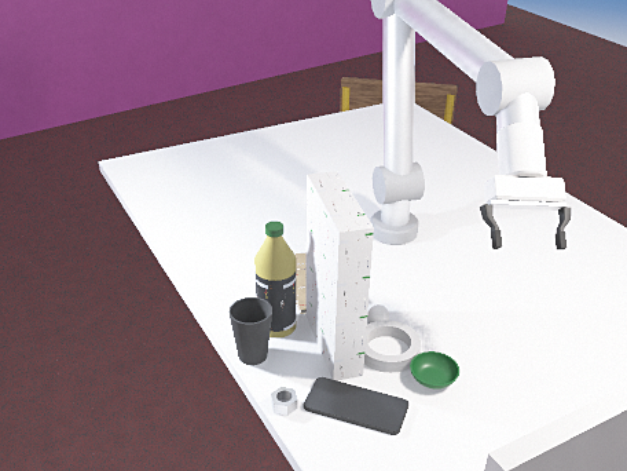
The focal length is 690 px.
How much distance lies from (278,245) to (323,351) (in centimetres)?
19.5

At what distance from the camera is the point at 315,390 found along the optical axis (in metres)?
1.087

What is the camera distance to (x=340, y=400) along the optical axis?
42.12 inches

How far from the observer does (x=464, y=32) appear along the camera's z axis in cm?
111.6

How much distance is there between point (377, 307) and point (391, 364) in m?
0.127

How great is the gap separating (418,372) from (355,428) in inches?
6.33

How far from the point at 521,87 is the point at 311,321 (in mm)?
521

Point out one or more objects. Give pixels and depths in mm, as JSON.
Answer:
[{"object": "cup", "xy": [253, 333], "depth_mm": 1100}, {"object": "box", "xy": [337, 273], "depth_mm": 1000}, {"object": "phone", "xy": [356, 405], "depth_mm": 1060}]

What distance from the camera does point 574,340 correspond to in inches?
47.50

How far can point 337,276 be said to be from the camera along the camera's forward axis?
1002 millimetres

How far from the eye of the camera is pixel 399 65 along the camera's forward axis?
1.322 metres

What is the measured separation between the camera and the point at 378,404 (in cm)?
106.3

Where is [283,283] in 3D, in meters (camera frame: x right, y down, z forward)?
(-0.048, 0.079, 1.145)

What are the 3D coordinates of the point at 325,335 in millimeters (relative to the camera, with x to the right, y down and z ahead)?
(20, 164, 1128)

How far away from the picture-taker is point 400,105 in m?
1.349

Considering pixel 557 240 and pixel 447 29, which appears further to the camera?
pixel 447 29
